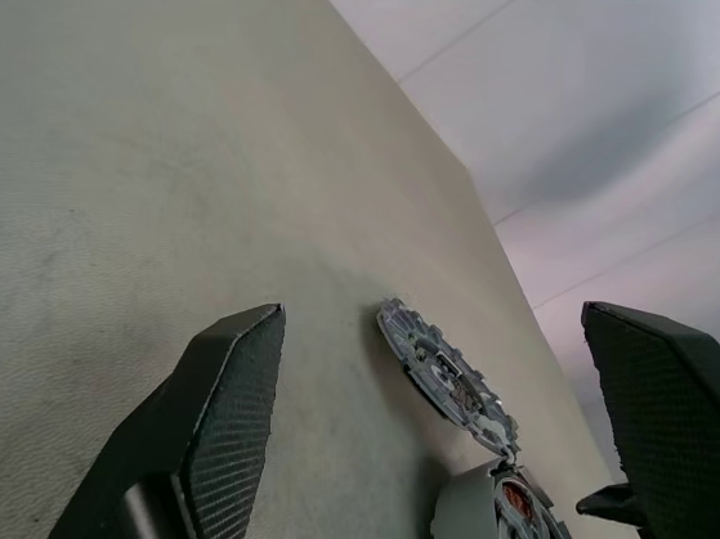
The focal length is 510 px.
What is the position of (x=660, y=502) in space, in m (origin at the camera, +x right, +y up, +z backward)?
(0.046, -0.036, -0.074)

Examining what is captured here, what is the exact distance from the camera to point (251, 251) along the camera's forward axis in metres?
0.199

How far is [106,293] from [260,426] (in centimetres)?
6.7

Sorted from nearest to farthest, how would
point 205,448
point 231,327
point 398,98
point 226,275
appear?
1. point 205,448
2. point 231,327
3. point 226,275
4. point 398,98

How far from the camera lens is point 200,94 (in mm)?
228

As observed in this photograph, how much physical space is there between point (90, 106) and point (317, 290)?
112 mm

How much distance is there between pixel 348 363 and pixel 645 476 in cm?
15.0

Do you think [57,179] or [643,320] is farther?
[57,179]

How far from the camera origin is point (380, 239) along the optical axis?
33.7cm

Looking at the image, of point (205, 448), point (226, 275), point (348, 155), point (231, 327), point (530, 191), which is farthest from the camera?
point (530, 191)

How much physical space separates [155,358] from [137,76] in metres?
0.118

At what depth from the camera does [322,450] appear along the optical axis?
0.572 feet

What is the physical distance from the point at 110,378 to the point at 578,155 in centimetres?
89.0

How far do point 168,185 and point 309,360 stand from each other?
0.082 m

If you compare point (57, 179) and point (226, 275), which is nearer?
point (57, 179)

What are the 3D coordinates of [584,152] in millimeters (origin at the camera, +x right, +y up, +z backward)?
(388, 203, -857)

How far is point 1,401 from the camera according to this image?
99mm

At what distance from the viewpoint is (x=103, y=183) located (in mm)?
151

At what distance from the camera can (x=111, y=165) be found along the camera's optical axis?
0.520ft

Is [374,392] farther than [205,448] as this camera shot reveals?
Yes

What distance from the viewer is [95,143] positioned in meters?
0.158

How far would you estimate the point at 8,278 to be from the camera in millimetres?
113

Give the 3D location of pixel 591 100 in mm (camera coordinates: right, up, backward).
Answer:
(372, 271, -794)
